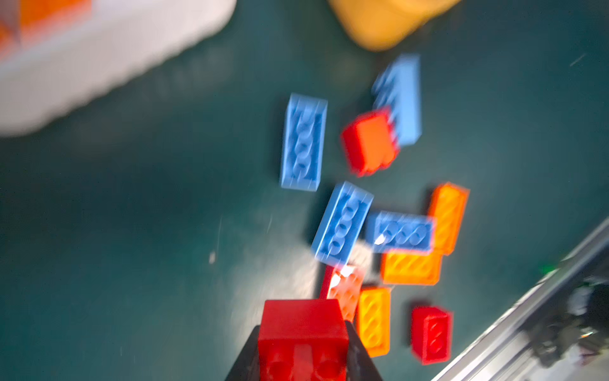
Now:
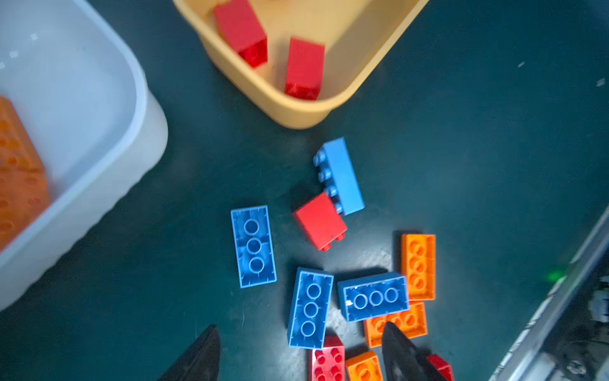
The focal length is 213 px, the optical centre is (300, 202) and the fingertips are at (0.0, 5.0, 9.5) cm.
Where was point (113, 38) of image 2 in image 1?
out of view
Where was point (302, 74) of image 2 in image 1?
out of view
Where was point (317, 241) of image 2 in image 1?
[368, 160]
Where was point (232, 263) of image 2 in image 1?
[271, 163]
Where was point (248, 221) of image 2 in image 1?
[301, 122]
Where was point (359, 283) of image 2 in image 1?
[390, 217]
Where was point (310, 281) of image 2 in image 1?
[346, 202]
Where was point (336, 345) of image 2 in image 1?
[358, 269]
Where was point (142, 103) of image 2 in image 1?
out of view
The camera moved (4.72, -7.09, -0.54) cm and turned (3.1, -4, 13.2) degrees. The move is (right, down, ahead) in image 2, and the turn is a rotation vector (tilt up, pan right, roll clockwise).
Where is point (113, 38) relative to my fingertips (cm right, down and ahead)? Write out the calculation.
Match in image 1: out of view, so can't triangulate
Estimated depth ~ 13.3 cm
Right of the camera ~ -11.7 cm
Down from the camera ~ -9.6 cm
From the fingertips = (right, down, depth) - fingertips = (-11.7, -9.6, 13.3) - (0.0, 5.0, 9.5) = (-11.7, -14.6, 3.8) cm
Between the fingers? no
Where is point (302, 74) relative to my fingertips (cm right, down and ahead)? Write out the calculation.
Match in image 1: out of view, so can't triangulate
Estimated depth ~ 19.0 cm
Right of the camera ~ 0.2 cm
Down from the camera ~ -10.7 cm
From the fingertips = (right, down, depth) - fingertips = (0.2, -10.7, 19.0) - (0.0, 5.0, 9.5) = (0.2, -15.7, 9.5) cm
Between the fingers? no
